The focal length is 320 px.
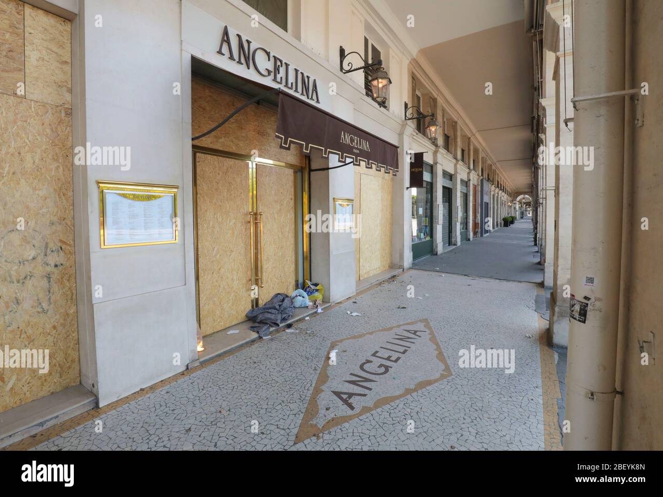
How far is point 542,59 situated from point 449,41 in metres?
2.80

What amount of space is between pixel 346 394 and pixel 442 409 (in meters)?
0.97

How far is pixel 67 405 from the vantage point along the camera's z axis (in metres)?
3.04

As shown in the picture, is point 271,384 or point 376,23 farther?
point 376,23

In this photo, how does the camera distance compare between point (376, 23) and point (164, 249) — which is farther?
point (376, 23)

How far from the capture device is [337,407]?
10.4 feet

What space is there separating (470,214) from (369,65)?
16.9 metres

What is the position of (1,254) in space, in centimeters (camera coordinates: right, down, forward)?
(-297, 6, 290)

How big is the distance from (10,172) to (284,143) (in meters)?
2.68

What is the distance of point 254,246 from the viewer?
5828 millimetres

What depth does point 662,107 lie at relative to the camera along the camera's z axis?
1521 millimetres

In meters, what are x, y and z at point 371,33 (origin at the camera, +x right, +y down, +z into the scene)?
(1.10, -5.95, 8.87)

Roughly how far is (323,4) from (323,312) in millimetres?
6205

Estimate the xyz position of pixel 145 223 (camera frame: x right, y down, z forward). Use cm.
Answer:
(-206, -27, 357)

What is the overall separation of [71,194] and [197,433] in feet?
8.86

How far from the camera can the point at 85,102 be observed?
3.09m

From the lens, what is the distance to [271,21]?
5279 mm

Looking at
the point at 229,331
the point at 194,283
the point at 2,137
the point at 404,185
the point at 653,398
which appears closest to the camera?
the point at 653,398

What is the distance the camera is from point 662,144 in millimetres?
1524

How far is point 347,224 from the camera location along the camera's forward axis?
744cm

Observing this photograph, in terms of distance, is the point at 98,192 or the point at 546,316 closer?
the point at 98,192

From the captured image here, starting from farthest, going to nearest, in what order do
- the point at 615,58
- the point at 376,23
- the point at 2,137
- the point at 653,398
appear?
the point at 376,23, the point at 2,137, the point at 615,58, the point at 653,398

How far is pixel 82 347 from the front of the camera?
3365 mm
